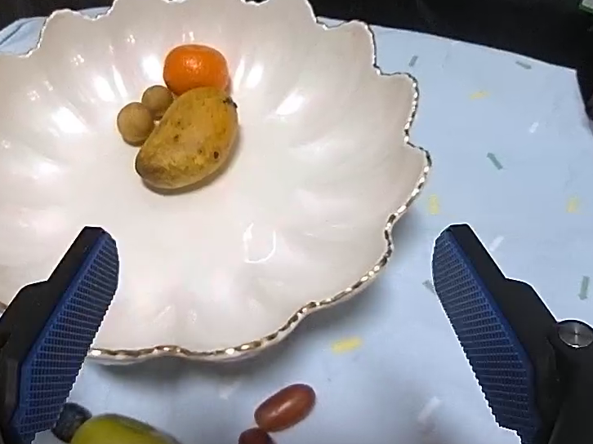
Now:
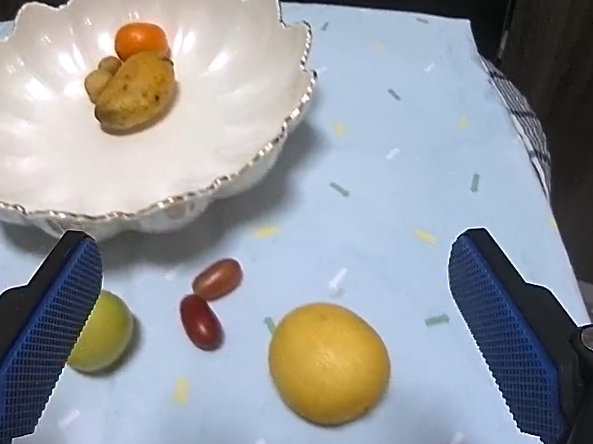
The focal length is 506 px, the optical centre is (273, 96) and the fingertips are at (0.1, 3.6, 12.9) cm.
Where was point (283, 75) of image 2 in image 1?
[377, 137]
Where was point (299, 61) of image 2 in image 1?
[401, 128]
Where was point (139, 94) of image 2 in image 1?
[193, 148]
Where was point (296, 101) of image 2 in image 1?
[400, 188]
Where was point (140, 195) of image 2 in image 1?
[193, 291]
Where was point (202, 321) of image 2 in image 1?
out of view
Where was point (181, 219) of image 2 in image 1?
[254, 351]
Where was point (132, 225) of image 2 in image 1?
[186, 357]
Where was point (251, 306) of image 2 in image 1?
[324, 441]
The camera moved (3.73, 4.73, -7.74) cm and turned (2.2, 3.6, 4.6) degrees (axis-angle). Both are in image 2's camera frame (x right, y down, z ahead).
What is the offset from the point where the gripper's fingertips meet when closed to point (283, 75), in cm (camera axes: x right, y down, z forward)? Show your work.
In image 1: (377, 137)
Lens distortion: small
Without the rotation = (377, 137) rotated by (-2.2, -3.6, -4.6) degrees = (348, 149)
Disparity in y = 149 - 75 = 74 px
Pixels from centre = 149 - 96 = 53 px
Depth = (focal length * move down - pixels from centre * move ahead) / disparity = (506 * 4.73 - 53 * (-7.74)) / 74 = (2393.38 - (-410.22)) / 74 = 2803.6 / 74 = 37.9 cm
Right of the camera = (x - centre x) * depth / focal length = (283 - 273) * 37.9 / 506 = 0.7 cm
Down from the camera = (y - centre y) * depth / focal length = (75 - 96) * 37.9 / 506 = -1.6 cm
Offset = (right, down, depth) - fingertips = (0.7, -1.6, 37.9) - (0.1, 3.6, 12.9) = (0.6, -5.2, 25.0) cm
Between the fingers? no
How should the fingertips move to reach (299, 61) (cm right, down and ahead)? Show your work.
In image 1: (401, 128)
Lens distortion: small
Without the rotation = (401, 128) rotated by (-2.2, -3.6, -4.6) degrees = (371, 138)
Disparity in y = 138 - 61 = 77 px
Pixels from centre = 138 - 96 = 42 px
Depth = (focal length * move down - pixels from centre * move ahead) / disparity = (506 * 4.73 - 42 * (-7.74)) / 77 = (2393.38 - (-325.08)) / 77 = 2718.46 / 77 = 35.3 cm
Right of the camera = (x - centre x) * depth / focal length = (299 - 273) * 35.3 / 506 = 1.8 cm
Down from the camera = (y - centre y) * depth / focal length = (61 - 96) * 35.3 / 506 = -2.4 cm
Offset = (right, down, depth) - fingertips = (1.8, -2.4, 35.3) - (0.1, 3.6, 12.9) = (1.7, -6.0, 22.4) cm
Between the fingers? no
